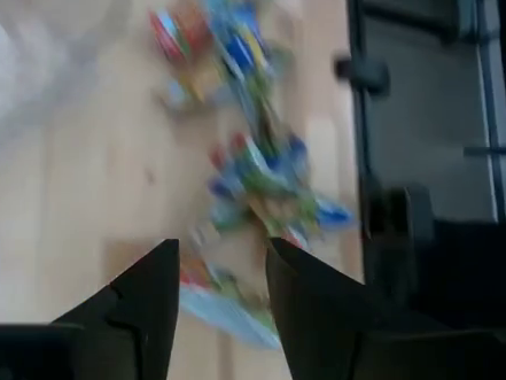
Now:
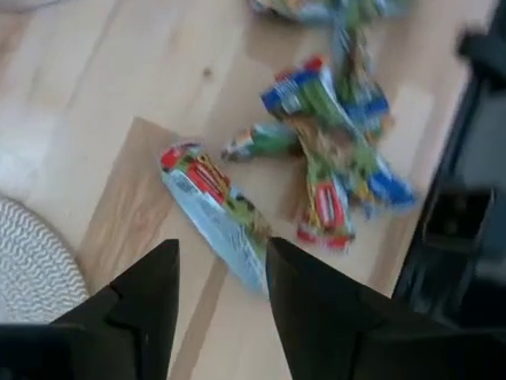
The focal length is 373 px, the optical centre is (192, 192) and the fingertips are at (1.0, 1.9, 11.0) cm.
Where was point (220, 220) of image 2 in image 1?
[213, 301]
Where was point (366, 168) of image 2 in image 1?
[310, 209]
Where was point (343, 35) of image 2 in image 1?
[251, 104]
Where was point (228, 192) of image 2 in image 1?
[208, 272]
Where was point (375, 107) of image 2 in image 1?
[297, 151]
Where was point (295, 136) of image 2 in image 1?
[247, 207]
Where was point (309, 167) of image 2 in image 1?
[266, 226]
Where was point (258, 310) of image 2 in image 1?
[268, 361]
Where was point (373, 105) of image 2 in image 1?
[294, 150]
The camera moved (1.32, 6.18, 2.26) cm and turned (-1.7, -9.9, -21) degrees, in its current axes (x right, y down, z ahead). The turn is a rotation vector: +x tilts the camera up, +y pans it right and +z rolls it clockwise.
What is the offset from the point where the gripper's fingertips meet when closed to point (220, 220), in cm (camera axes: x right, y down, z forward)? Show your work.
Match in image 1: (213, 301)
Lens distortion: small
With the camera's turn undone = (213, 301) rotated by (1.7, 9.9, 21) degrees = (238, 303)
Disparity in y = 303 - 220 = 83 px
Pixels from centre = 303 - 192 = 111 px
Depth = (focal length · move down - pixels from centre · move ahead) / disparity = (373 · 6.18 - 111 · 2.26) / 83 = (2305.14 - 250.86) / 83 = 2054.28 / 83 = 24.8 cm
Right of the camera = (x - centre x) · depth / focal length = (220 - 192) · 24.8 / 373 = 1.9 cm
Down from the camera = (y - centre y) · depth / focal length = (220 - 192) · 24.8 / 373 = 1.9 cm
Offset = (right, down, depth) - fingertips = (1.9, 1.9, 24.8) - (1.0, 1.9, 11.0) = (0.9, 0.0, 13.8) cm
Would closing now pinch that exact spot? no
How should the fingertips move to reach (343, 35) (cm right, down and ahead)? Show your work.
Match in image 1: (251, 104)
Lens distortion: small
With the camera's turn undone = (251, 104) rotated by (1.7, 9.9, 21) degrees = (351, 128)
Disparity in y = 128 - 35 = 93 px
Pixels from centre = 128 - 192 = -64 px
Depth = (focal length · move down - pixels from centre · move ahead) / disparity = (373 · 6.18 - (-64) · 2.26) / 93 = (2305.14 - (-144.64)) / 93 = 2449.78 / 93 = 26.3 cm
Right of the camera ≈ 10.8 cm
Down from the camera ≈ -11.2 cm
Offset = (right, down, depth) - fingertips = (10.8, -11.2, 26.3) - (1.0, 1.9, 11.0) = (9.8, -13.1, 15.3) cm
Would closing now pinch that exact spot? no
